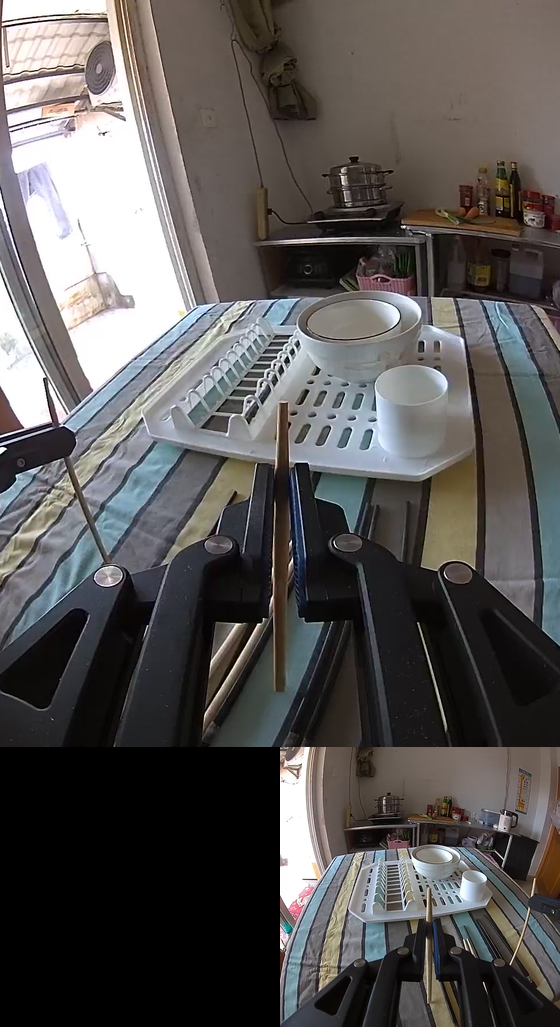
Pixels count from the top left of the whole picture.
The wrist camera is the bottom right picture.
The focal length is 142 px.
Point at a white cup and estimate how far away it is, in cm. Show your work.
Location: (473, 886)
Endpoints: (461, 883), (485, 888)
Apparent span = √((485 - 461)² + (888 - 883)²) = 25 px
Real span ≈ 6.4 cm
Distance from the camera = focal length × real span / apparent span = 142 × 6.4 / 25 = 36.4 cm
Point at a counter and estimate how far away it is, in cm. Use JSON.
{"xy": [453, 822], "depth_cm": 121.1}
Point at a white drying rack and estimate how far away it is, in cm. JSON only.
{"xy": [375, 912], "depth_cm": 30.8}
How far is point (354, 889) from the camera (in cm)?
36.9
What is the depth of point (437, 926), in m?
0.106
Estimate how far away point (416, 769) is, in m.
1.224
